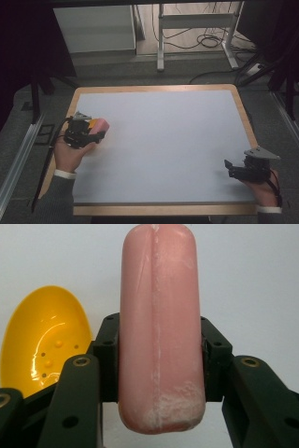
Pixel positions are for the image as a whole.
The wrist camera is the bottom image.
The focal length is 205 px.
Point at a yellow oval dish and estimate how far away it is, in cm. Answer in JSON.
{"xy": [42, 340], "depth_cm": 19.5}
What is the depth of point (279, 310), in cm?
26.3
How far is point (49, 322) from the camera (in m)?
0.197
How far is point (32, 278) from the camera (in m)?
0.255
